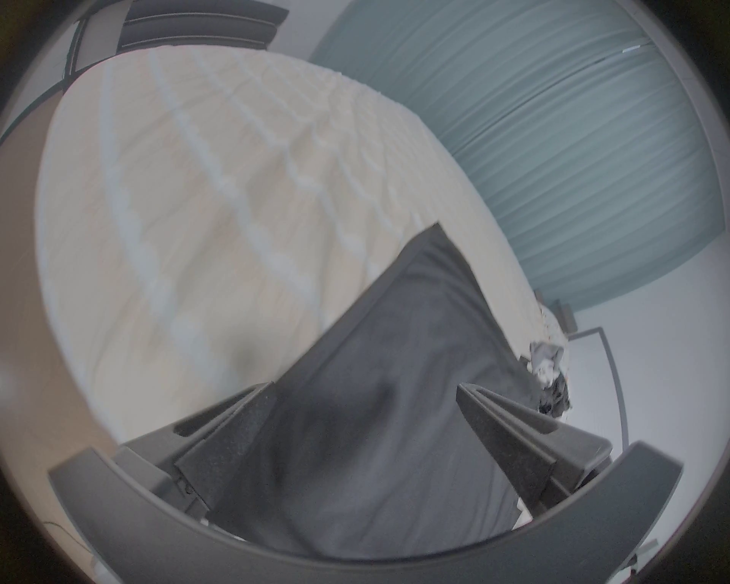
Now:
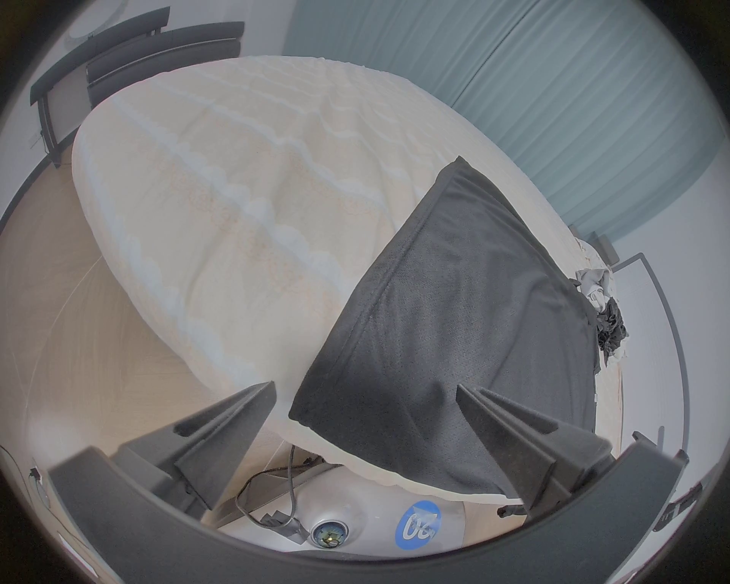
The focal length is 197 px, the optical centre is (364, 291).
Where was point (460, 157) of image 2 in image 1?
[438, 223]
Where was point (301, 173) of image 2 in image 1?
[227, 239]
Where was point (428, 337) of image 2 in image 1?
[325, 458]
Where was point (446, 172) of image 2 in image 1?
[415, 244]
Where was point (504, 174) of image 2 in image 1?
[482, 238]
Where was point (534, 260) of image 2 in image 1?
[484, 347]
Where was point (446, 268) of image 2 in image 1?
[369, 379]
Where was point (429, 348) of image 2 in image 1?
[323, 468]
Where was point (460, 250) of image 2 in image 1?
[396, 352]
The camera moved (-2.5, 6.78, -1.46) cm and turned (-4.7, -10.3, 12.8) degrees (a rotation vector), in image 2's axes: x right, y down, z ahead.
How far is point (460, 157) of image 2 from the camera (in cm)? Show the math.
Same point in image 1: (438, 223)
Lens distortion: too large to triangulate
Depth ≈ 29.2 cm
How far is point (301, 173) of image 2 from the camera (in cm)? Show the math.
Same point in image 1: (227, 239)
Lens distortion: too large to triangulate
Depth ≈ 13.7 cm
